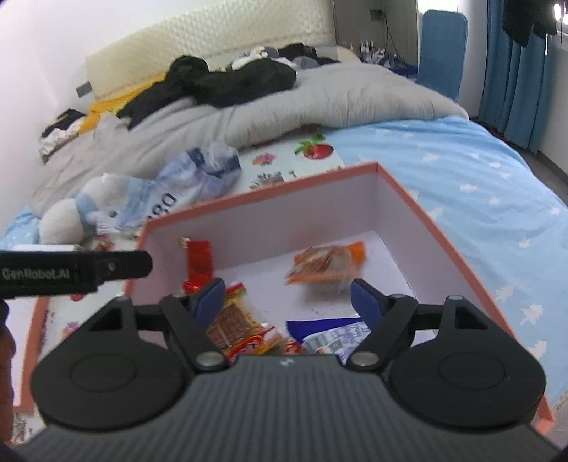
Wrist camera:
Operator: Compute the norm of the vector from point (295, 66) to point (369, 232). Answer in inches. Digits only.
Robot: 36.6
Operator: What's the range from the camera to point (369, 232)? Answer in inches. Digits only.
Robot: 14.4
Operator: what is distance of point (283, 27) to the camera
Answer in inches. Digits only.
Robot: 56.0
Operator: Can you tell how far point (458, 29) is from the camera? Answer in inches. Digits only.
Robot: 35.1
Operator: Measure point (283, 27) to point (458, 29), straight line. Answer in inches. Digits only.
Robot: 44.0
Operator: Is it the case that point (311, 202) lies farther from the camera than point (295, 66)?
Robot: no
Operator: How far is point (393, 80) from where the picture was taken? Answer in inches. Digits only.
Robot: 27.4
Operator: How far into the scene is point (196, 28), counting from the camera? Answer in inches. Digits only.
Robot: 52.1
